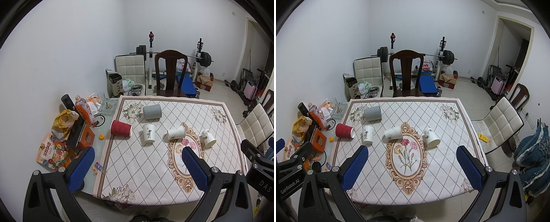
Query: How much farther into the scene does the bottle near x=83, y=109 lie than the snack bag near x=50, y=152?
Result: 19.2cm
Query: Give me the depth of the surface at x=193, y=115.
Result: 65.9cm
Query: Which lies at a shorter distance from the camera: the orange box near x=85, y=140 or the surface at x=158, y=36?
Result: the orange box near x=85, y=140
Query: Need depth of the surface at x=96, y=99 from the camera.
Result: 77.0cm
